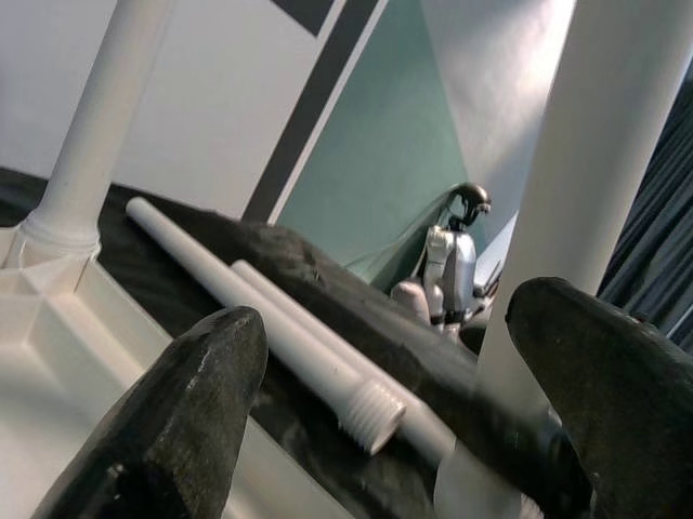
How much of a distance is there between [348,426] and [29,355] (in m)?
0.200

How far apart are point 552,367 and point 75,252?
299 millimetres

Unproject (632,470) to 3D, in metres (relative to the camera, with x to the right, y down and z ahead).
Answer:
(0.041, 0.032, 0.066)

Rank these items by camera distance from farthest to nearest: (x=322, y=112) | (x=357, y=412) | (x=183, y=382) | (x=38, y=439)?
(x=322, y=112) → (x=357, y=412) → (x=38, y=439) → (x=183, y=382)

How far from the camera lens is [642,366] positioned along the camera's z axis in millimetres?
67

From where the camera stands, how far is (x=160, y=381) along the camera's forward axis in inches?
2.61

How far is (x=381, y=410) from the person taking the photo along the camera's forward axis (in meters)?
0.306

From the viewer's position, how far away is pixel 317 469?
11.07 inches

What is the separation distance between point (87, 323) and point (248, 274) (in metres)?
0.184

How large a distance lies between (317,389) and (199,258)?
0.626ft

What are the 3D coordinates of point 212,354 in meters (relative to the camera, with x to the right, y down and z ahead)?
(-0.024, 0.016, 0.074)

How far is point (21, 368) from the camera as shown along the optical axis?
23.6cm

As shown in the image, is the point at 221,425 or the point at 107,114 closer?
the point at 221,425

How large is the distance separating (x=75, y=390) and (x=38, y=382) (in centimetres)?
1.8

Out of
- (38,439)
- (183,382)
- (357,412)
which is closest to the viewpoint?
(183,382)

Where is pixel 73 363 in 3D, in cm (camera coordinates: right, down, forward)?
(-15.9, 6.1, 24.8)

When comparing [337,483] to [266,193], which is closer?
[337,483]

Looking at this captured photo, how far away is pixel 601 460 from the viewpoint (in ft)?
0.237

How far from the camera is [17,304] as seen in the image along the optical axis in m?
0.258

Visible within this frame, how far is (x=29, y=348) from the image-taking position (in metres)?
0.249

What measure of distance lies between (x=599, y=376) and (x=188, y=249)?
0.426 meters

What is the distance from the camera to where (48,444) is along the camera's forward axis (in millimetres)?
204

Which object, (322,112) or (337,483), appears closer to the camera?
(337,483)
